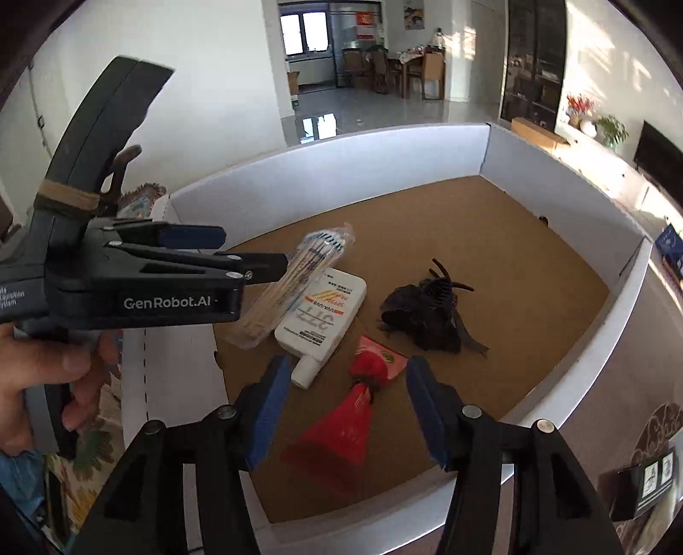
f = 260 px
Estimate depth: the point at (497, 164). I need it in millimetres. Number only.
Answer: 319
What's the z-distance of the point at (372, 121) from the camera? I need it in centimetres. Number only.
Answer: 235.7
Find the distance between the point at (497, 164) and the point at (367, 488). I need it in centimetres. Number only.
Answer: 43.0
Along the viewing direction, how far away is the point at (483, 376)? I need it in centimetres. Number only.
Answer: 17.7
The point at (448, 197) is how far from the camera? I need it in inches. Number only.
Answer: 12.8
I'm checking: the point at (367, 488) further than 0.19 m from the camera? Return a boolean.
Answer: False
